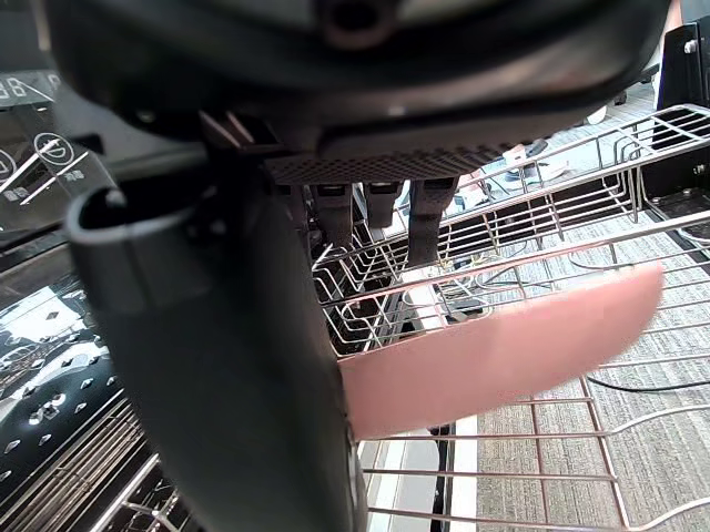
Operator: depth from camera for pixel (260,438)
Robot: That's 6.4 centimetres.
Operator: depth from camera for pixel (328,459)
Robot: That's 7.9 centimetres.
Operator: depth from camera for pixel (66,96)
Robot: That's 5.5 centimetres.
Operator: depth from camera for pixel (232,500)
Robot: That's 6.7 centimetres.
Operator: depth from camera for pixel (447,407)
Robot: That's 11.2 centimetres.
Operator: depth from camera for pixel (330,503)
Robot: That's 7.9 centimetres.
